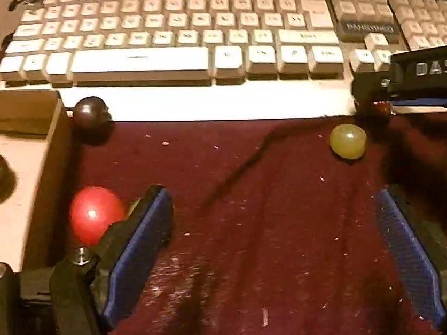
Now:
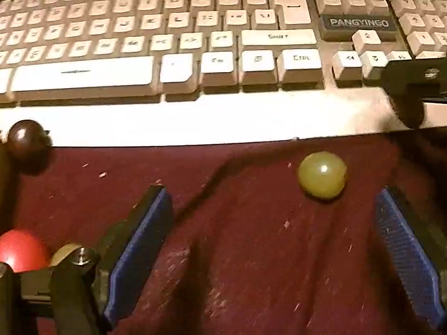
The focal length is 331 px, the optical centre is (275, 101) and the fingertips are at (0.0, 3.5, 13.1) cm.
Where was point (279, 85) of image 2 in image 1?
[308, 75]
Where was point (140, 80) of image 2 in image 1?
[197, 66]
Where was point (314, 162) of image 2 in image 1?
[342, 130]
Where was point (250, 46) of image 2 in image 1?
[286, 43]
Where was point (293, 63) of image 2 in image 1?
[321, 57]
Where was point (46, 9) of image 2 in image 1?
[98, 3]
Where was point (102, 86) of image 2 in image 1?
[163, 70]
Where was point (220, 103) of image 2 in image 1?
[262, 87]
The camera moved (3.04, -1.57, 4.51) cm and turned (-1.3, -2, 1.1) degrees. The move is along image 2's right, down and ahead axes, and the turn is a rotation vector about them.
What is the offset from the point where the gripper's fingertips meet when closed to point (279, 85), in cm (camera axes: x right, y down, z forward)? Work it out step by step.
Same point in image 1: (308, 75)
Lens distortion: small
Corrected for the turn = (308, 75) rotated by (1.3, 2, -1.1) degrees = (319, 67)
Parallax in x = 319 - 279 = 40 px
Pixels from centre = 319 - 275 = 44 px
Depth = (focal length × move right - pixels from centre × move ahead) / parallax = (331 × 3.04 - 44 × 4.51) / 40 = (1006.24 - 198.44) / 40 = 807.8 / 40 = 20.2 cm
Right of the camera = (x - centre x) × depth / focal length = (279 - 275) × 20.2 / 331 = 0.2 cm
Down from the camera = (y - centre y) × depth / focal length = (85 - 101) × 20.2 / 331 = -1.0 cm
From the fingertips = (right, down, depth) - fingertips = (0.2, -1.0, 20.2) - (0.0, 3.5, 13.1) = (0.2, -4.5, 7.1) cm
Between the fingers? no
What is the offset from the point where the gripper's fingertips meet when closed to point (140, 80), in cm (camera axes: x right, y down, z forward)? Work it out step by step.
Same point in image 1: (197, 66)
Lens distortion: too large to triangulate
Depth by eye ≈ 17.3 cm
Right of the camera ≈ -7.5 cm
Down from the camera ≈ -1.1 cm
From the fingertips = (right, down, depth) - fingertips = (-7.5, -1.1, 17.3) - (0.0, 3.5, 13.1) = (-7.5, -4.6, 4.2) cm
Between the fingers? no
